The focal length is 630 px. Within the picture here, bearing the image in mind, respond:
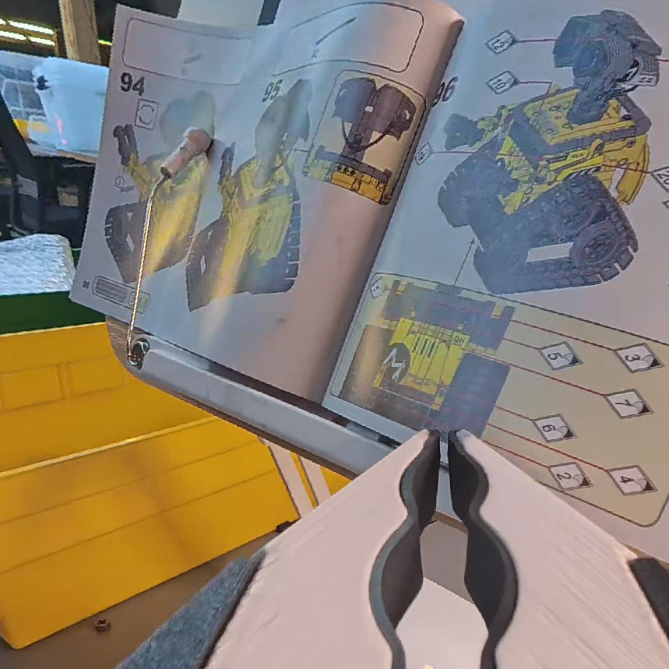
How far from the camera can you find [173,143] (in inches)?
12.34

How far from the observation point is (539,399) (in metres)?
0.146

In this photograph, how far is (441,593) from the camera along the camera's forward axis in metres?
0.353

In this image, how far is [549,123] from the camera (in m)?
0.175

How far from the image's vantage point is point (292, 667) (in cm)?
7.2

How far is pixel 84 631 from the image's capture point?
33.5 centimetres
